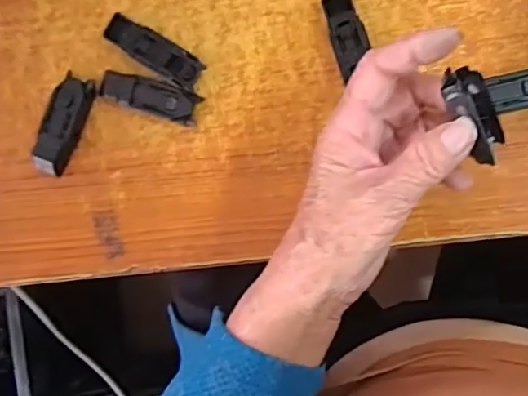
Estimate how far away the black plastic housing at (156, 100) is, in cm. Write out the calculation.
Endpoints: (101, 80), (195, 110)
Physical size ≈ 6.4 cm
Size in pixels = √((195 − 101)² + (110 − 80)²) = 99 px
Focal length ≈ 560 px
Depth = focal length × physical size ÷ size in pixels = 560 × 6.4 ÷ 99 = 36.2 cm
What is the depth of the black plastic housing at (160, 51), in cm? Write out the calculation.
Endpoints: (108, 23), (199, 77)
Physical size ≈ 6.8 cm
Size in pixels = √((199 − 108)² + (77 − 23)²) = 106 px
Depth = focal length × physical size ÷ size in pixels = 560 × 6.8 ÷ 106 = 35.9 cm
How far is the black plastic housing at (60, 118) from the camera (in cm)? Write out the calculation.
Endpoints: (80, 78), (45, 173)
Physical size ≈ 6.6 cm
Size in pixels = √((80 − 45)² + (173 − 78)²) = 101 px
Depth = focal length × physical size ÷ size in pixels = 560 × 6.6 ÷ 101 = 36.6 cm
